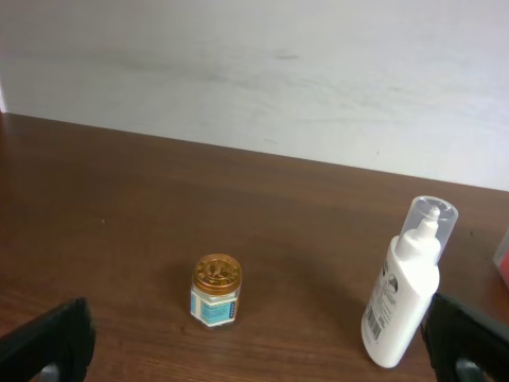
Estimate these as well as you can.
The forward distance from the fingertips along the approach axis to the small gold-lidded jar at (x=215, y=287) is 13.8 cm.
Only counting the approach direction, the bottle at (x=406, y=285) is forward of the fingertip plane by 10.9 cm.
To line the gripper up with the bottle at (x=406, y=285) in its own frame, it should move 9.8 cm to the right and 8.7 cm down.
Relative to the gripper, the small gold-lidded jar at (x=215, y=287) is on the left.
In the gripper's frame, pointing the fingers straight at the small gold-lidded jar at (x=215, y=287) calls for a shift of 3.6 cm to the left and 11.3 cm down.
